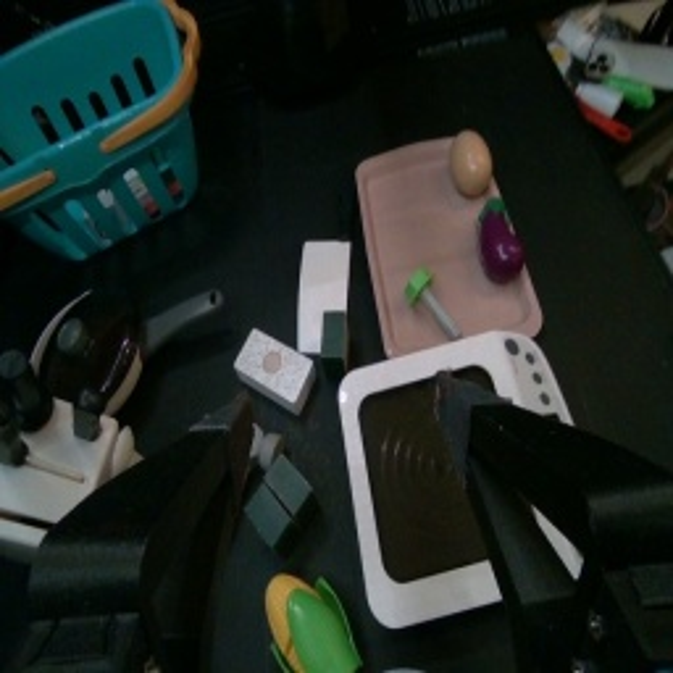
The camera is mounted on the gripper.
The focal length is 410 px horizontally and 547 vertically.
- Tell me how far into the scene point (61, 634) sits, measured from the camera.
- about 6.8 cm
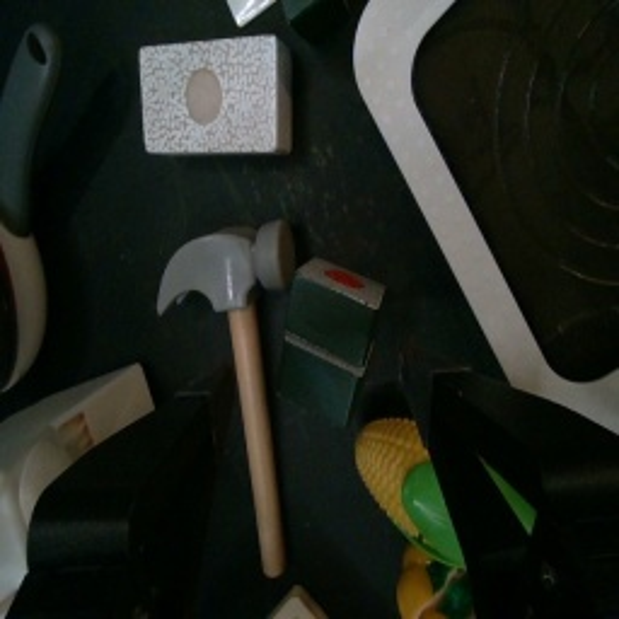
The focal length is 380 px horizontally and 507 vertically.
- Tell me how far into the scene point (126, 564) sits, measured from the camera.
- about 6.9 cm
